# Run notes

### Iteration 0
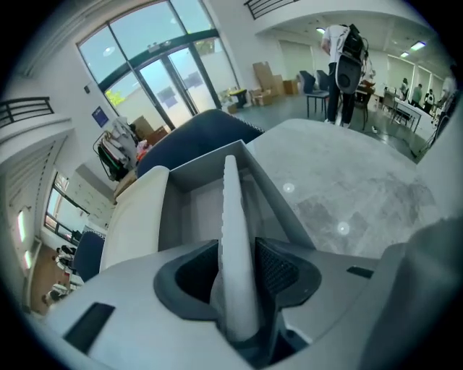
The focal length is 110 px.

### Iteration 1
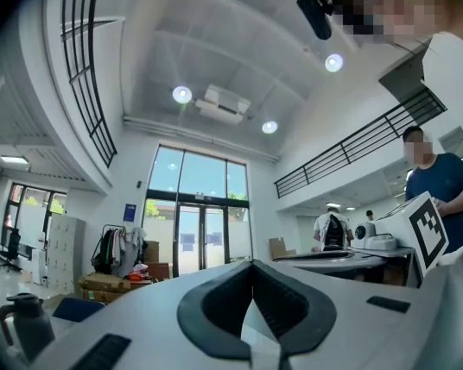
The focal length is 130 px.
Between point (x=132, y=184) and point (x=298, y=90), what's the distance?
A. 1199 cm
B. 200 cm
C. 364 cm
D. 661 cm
D
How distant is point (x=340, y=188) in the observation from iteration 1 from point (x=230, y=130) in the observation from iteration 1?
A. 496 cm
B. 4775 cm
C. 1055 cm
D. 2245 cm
A
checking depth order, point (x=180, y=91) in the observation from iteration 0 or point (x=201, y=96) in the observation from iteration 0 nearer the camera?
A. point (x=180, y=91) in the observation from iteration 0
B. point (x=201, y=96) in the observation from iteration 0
A
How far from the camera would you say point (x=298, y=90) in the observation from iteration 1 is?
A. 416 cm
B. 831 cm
A
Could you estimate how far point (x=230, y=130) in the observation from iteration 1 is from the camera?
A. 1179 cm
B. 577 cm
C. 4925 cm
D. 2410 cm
B
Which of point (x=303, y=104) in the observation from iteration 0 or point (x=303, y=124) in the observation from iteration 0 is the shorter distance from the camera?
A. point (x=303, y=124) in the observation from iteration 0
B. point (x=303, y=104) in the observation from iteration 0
A
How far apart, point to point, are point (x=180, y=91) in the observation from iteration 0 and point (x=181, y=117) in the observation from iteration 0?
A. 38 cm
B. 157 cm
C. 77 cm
C
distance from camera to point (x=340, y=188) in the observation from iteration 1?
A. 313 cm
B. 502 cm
A
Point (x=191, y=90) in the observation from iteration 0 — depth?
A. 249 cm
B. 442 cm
A
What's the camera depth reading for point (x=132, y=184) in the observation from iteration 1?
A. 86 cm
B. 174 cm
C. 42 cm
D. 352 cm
D
